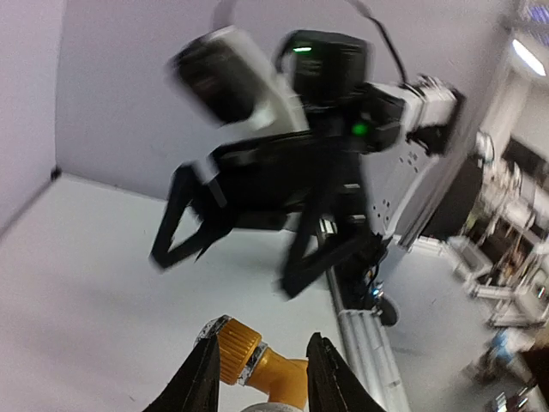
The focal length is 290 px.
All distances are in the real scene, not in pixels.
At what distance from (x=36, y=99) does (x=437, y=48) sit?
36.84 inches

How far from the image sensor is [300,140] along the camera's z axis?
177 mm

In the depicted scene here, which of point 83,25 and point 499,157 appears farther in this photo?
point 499,157

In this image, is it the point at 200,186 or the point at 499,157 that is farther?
the point at 499,157

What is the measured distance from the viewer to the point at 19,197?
1.679 feet

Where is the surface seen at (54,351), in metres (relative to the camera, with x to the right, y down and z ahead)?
(-0.316, 0.223, 0.313)

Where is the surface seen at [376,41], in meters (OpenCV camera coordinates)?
(0.236, -0.346, 0.542)

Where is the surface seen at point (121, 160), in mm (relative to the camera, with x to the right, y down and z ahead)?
(-367, -102, 668)

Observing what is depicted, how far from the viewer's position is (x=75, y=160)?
2.175 feet

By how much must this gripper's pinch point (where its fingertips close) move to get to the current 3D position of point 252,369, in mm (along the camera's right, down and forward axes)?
(-9, 42, 51)

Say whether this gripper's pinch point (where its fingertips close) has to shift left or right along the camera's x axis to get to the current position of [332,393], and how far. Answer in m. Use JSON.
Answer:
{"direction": "right", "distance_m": 0.016}

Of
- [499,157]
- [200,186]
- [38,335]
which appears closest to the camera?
[200,186]

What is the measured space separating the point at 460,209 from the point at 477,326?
3.081 feet

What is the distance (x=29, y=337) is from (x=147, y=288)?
0.232m

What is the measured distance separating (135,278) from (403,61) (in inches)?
28.40

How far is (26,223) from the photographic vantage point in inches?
18.92

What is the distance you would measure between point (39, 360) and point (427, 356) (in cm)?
71.1

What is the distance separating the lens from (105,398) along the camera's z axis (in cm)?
29.3

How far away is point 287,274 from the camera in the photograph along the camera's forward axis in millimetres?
126

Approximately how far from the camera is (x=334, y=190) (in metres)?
0.146

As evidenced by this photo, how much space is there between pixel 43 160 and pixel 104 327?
488 mm

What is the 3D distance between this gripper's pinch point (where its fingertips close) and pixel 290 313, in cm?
47.2

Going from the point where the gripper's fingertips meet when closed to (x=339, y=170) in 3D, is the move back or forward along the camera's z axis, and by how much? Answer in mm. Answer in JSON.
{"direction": "forward", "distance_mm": 56}

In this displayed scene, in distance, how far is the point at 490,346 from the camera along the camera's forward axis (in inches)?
21.63

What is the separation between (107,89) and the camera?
57.6 cm

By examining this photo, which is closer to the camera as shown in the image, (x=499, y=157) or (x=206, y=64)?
(x=206, y=64)

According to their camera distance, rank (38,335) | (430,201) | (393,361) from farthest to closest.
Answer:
(430,201) → (393,361) → (38,335)
